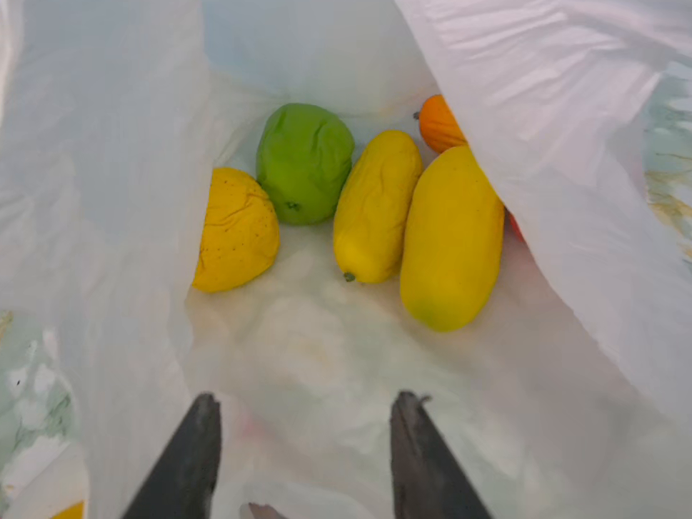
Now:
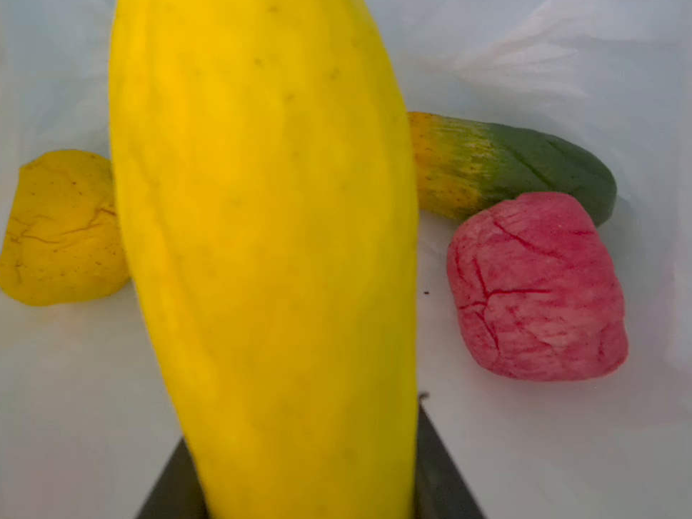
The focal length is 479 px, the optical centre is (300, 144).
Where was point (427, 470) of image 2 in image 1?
on the gripper
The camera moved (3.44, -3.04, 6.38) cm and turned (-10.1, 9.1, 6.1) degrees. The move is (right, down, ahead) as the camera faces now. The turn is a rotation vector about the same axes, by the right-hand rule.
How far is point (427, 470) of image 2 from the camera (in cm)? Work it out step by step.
Same point in image 1: it moves with the camera, so can't triangulate
Estimated depth ≈ 7.1 cm
